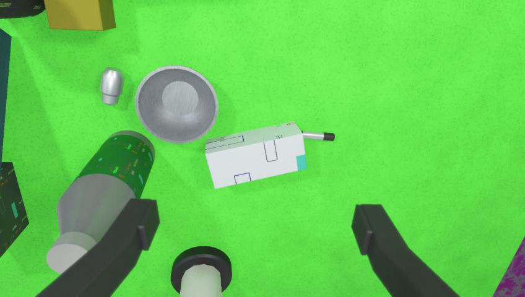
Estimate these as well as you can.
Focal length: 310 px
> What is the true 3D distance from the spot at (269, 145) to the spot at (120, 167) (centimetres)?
15.8 cm.
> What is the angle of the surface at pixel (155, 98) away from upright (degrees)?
48 degrees.
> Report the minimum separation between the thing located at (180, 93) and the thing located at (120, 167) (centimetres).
2.2 cm.
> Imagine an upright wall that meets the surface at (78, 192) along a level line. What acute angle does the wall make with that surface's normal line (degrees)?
64 degrees.
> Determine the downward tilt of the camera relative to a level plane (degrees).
64 degrees.
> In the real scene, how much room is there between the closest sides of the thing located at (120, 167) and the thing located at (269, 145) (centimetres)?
6.5 cm.
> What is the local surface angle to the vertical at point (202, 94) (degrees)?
49 degrees.
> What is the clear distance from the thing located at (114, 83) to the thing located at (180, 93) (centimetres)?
2.2 cm.
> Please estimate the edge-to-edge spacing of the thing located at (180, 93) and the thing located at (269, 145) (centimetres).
1.6 cm.
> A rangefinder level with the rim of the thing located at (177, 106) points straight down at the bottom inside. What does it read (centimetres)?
3.2 cm.
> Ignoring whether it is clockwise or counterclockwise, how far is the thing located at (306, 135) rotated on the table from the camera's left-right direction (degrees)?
8 degrees.
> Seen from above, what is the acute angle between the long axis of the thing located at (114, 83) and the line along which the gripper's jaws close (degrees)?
74 degrees.
